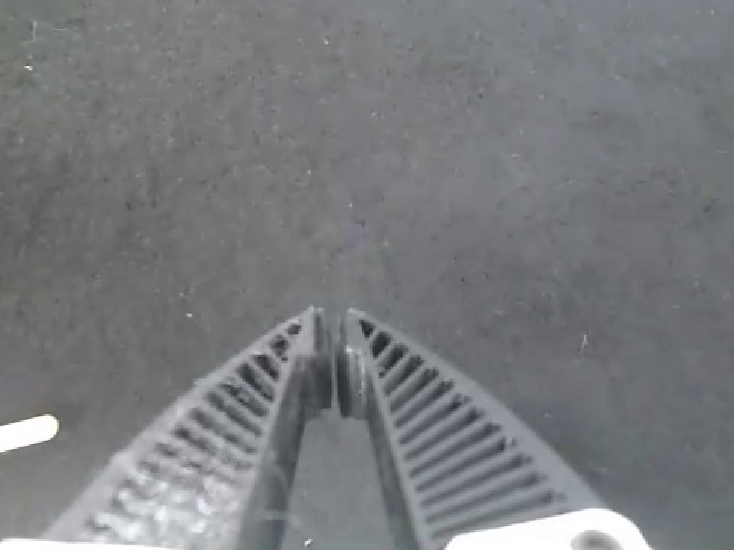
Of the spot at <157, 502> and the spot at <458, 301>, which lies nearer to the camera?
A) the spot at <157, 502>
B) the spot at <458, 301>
A
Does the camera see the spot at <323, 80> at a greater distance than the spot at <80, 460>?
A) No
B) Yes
B
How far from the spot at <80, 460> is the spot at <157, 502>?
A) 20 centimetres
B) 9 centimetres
B
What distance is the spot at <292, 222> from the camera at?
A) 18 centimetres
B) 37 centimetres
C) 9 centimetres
A
